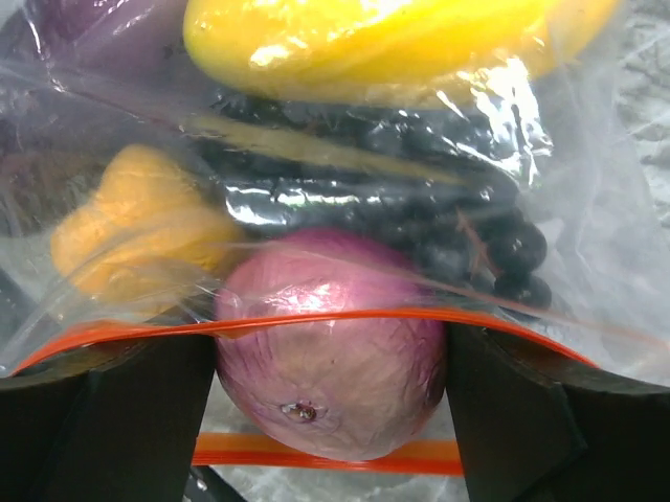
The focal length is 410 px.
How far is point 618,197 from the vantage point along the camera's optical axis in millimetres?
163

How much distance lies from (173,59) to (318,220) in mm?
104

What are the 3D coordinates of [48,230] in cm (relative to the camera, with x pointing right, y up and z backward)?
(-13.6, 0.9, -18.8)

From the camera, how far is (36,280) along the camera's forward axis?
0.620 feet

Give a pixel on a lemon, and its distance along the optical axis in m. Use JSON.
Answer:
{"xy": [366, 42], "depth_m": 0.137}

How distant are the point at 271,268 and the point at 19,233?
0.509ft

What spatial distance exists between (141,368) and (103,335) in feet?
0.07

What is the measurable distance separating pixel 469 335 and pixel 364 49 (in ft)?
0.33

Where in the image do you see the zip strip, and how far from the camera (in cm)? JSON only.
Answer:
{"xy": [314, 318], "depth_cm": 10.2}

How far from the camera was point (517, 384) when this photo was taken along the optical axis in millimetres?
74

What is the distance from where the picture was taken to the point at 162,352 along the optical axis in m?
0.10

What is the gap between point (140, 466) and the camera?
0.09m

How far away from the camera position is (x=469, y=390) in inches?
4.03

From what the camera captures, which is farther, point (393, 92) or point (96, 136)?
point (96, 136)

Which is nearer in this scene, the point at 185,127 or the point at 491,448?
the point at 491,448

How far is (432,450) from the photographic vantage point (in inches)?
6.34

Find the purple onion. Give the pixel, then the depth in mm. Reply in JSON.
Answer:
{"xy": [330, 356], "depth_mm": 106}

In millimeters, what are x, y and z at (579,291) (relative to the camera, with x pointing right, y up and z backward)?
(93, -17, -162)

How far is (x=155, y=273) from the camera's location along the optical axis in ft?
0.47

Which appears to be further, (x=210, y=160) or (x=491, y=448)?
(x=210, y=160)
